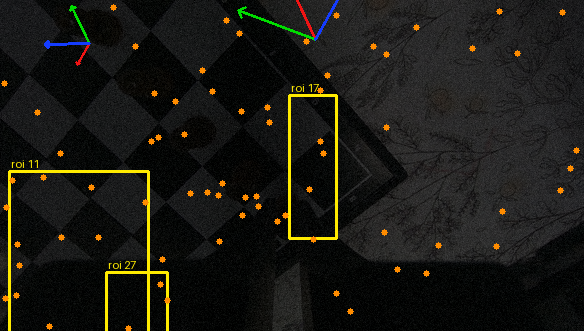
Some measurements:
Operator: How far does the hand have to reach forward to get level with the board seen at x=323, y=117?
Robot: About 3 cm.
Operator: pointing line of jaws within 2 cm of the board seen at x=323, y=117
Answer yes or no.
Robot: No.
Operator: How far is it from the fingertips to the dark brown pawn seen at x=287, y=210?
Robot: My estimate: 1 cm.
